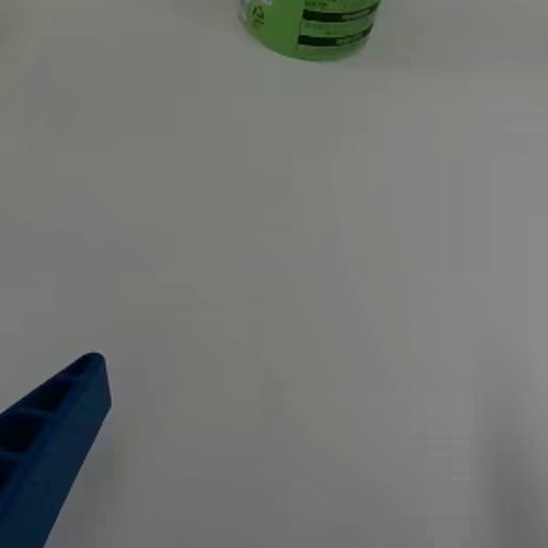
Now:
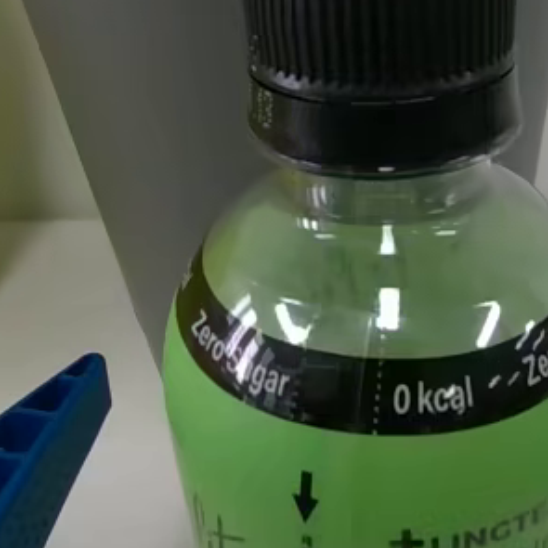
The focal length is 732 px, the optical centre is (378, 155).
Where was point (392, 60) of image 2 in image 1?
out of view
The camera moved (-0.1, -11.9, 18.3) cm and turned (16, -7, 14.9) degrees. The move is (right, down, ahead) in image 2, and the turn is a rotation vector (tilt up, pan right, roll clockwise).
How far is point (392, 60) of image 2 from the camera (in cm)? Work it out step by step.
Same point in image 1: out of view, so can't triangulate
Depth: about 7.7 cm
